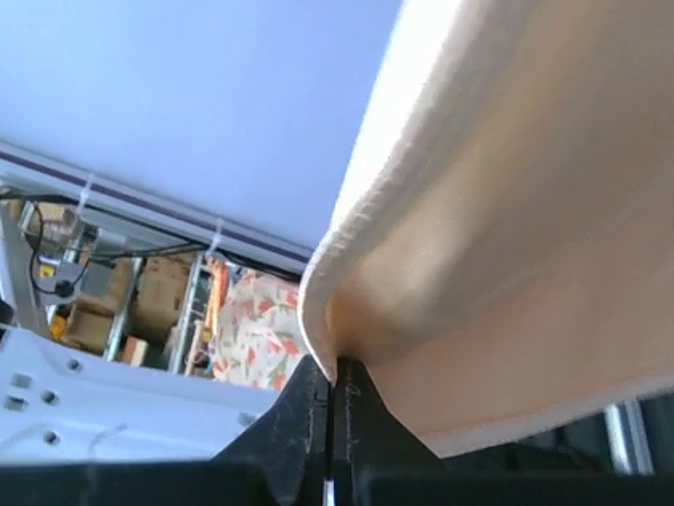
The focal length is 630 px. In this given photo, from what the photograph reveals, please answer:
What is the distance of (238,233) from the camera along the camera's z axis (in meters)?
0.650

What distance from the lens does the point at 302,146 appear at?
55.7cm

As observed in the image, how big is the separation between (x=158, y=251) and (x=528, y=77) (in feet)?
1.874

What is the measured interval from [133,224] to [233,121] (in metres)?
0.165

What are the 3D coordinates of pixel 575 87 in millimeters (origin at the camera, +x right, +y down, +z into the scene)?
(52, -36, 138)

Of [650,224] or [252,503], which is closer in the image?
[252,503]

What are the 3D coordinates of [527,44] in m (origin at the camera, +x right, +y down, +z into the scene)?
(0.039, -0.042, 0.129)

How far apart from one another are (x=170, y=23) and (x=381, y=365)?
38.8 cm

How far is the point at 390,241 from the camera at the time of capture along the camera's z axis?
14.2 centimetres

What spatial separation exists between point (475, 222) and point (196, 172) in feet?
1.595

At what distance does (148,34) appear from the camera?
475 mm

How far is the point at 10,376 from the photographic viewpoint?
285 millimetres

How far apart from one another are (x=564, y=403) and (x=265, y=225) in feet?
1.694

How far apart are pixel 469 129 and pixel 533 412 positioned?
0.255 feet

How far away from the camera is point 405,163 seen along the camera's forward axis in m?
0.133

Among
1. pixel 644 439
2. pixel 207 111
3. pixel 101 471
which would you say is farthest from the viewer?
pixel 207 111

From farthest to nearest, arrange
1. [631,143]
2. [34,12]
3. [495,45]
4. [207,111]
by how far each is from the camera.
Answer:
[207,111]
[34,12]
[631,143]
[495,45]

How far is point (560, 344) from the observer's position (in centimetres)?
16.1

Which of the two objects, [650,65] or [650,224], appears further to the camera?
[650,224]

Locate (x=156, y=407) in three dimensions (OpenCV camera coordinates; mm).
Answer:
(-85, 73, 293)

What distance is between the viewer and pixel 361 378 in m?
0.125

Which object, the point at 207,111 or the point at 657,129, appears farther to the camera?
the point at 207,111

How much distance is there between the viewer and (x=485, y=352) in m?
0.162
